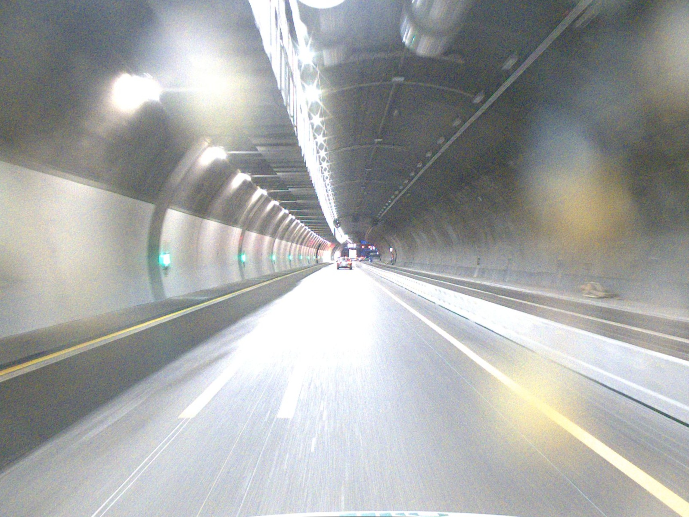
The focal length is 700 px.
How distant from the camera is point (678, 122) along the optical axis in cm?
1891

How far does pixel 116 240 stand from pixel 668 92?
50.2 ft

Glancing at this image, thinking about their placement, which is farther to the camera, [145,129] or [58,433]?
[145,129]

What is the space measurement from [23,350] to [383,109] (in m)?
24.3

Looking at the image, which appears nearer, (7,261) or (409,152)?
(7,261)

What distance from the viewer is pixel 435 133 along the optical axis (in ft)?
121

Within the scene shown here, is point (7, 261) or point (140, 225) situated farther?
point (140, 225)

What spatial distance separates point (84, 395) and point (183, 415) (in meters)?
1.69

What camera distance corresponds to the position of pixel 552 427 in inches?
249

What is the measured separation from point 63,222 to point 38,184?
1.70 meters

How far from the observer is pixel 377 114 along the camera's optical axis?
33.8 metres

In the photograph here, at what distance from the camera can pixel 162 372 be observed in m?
9.03

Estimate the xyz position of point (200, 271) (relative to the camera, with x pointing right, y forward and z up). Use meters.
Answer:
(-6.27, 30.40, -0.54)

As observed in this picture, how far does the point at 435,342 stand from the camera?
12.5 meters

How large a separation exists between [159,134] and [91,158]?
128 inches

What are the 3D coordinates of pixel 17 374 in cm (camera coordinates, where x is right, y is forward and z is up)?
(-415, 891, -140)

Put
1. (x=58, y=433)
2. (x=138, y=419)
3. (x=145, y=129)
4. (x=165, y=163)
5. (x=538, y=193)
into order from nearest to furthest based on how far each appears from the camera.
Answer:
(x=58, y=433)
(x=138, y=419)
(x=145, y=129)
(x=165, y=163)
(x=538, y=193)

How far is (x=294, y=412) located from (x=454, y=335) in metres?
7.25

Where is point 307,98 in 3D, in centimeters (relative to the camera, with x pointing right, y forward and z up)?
(-144, 2719, 595)

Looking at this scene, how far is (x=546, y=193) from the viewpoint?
1298 inches

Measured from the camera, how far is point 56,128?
13.6 m

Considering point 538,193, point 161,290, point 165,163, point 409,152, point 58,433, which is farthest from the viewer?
point 409,152

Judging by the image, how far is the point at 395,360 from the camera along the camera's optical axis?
1038 cm
